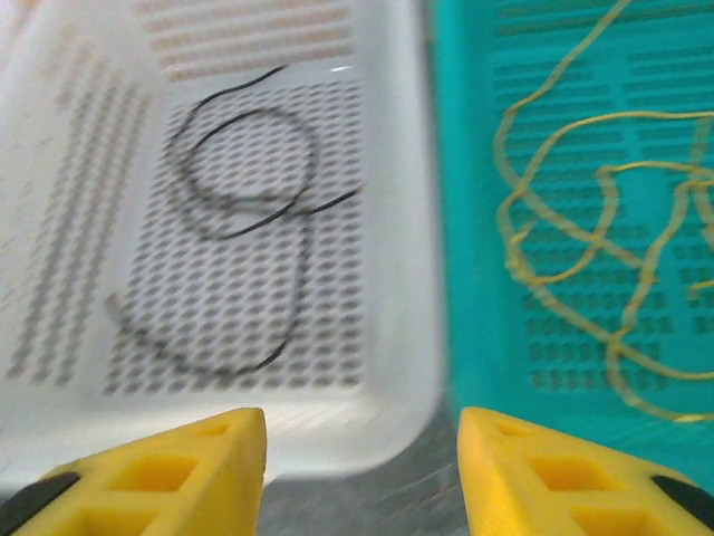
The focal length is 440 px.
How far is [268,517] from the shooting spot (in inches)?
9.40

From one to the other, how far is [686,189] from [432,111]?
0.613ft

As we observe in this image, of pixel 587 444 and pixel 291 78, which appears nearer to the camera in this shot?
pixel 587 444

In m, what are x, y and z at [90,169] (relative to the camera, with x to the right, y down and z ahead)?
(-0.196, -0.069, 0.313)

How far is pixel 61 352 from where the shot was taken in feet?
0.895

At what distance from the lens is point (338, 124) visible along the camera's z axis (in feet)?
1.132

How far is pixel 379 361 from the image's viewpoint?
10.25 inches

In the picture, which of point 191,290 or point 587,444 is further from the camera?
point 191,290

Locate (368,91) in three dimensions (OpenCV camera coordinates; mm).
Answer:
(6, -141, 353)

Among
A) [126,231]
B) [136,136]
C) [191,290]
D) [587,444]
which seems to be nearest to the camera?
[587,444]

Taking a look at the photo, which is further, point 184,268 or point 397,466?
point 184,268

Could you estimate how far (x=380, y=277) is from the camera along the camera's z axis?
279mm

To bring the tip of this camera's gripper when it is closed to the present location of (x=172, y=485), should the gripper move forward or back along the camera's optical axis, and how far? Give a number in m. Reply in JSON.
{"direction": "back", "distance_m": 0.022}

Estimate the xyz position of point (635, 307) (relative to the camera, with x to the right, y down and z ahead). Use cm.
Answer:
(15.8, 2.5, 24.9)

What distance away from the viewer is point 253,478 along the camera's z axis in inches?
3.32

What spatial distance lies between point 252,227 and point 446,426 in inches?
7.11

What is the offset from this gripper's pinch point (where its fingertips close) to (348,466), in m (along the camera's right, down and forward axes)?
(-0.005, 0.033, 0.054)

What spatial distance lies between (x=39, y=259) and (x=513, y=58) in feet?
1.210

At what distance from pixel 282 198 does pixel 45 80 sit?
175 millimetres

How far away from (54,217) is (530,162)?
1.057 feet

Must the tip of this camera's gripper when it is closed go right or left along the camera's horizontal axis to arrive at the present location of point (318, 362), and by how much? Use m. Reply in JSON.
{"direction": "left", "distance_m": 0.026}

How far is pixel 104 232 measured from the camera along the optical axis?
12.38 inches

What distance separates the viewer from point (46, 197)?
28.1 cm

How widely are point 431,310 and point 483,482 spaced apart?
8.9 centimetres

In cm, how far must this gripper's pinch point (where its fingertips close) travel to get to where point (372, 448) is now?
6.1

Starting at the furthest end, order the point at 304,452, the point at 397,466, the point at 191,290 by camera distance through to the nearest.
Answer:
the point at 191,290 → the point at 397,466 → the point at 304,452

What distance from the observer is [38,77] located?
0.946ft
